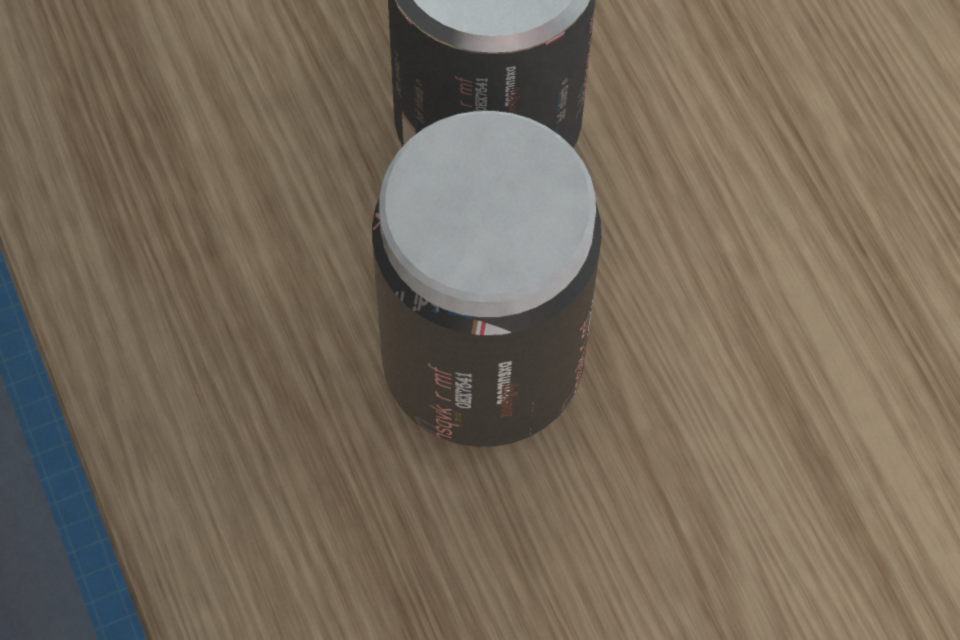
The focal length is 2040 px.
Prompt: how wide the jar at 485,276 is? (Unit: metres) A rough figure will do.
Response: 0.07 metres

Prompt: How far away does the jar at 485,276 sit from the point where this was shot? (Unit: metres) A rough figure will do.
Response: 0.64 metres

